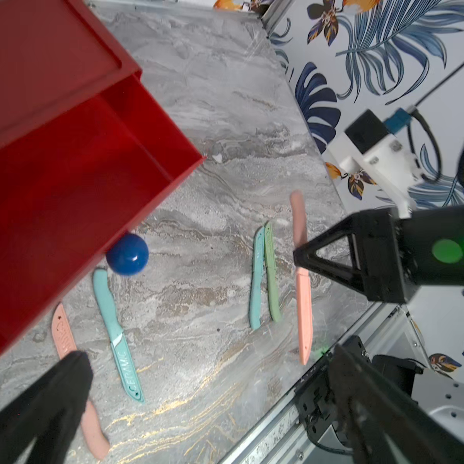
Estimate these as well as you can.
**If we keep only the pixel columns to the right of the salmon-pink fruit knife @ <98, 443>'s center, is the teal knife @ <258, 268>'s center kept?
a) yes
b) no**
a

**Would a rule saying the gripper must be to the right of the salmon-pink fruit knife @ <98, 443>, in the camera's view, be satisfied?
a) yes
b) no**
a

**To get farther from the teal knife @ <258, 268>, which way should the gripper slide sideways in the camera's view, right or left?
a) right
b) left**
b

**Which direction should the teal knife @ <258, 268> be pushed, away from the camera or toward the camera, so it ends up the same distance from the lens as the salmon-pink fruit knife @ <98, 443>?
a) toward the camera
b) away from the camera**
a

